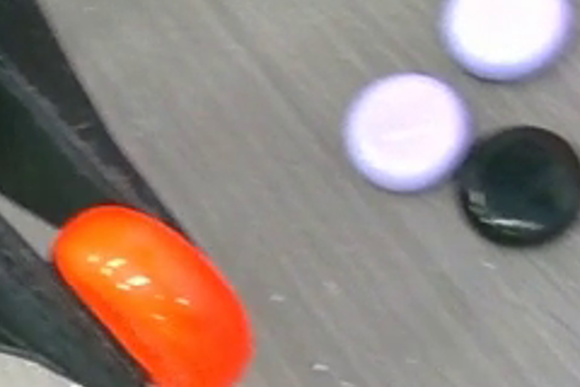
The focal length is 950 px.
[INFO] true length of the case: 0.047 m
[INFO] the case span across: 0.025 m
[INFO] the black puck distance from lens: 0.362 m
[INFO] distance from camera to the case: 0.190 m
